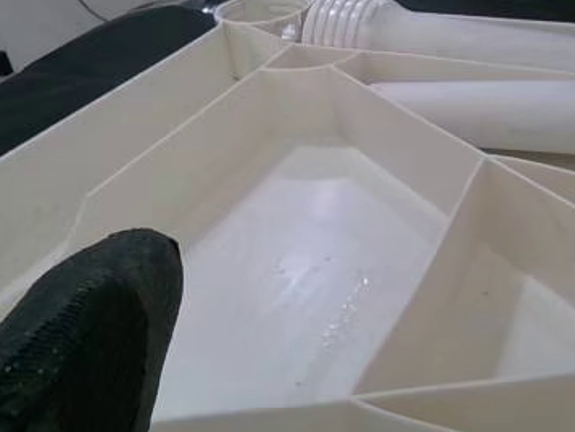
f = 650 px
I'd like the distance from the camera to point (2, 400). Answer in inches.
The depth is 2.6 inches.
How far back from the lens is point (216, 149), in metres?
Roughly 0.276 metres.
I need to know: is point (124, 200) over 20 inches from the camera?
no
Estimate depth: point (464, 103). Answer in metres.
It's roughly 0.252 metres from the lens.
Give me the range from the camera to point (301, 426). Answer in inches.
It's about 5.4 inches away.
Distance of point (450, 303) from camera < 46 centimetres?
yes
